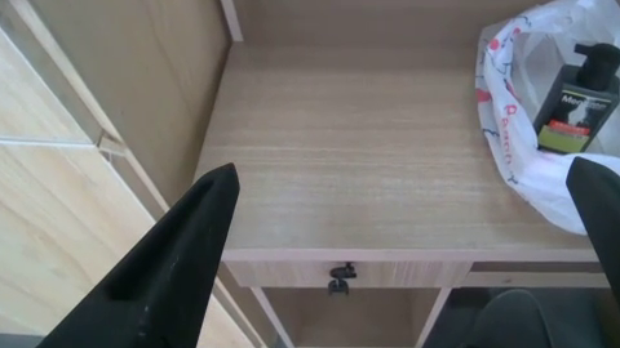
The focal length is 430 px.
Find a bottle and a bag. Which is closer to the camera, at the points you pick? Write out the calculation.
Bottle: at (581, 103), depth ≈ 42.6 cm
Bag: at (526, 45), depth ≈ 56.2 cm
Depths: 42.6 < 56.2
Closer to the camera: bottle
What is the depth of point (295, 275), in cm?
48.9
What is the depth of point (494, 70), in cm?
49.0
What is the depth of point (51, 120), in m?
0.33
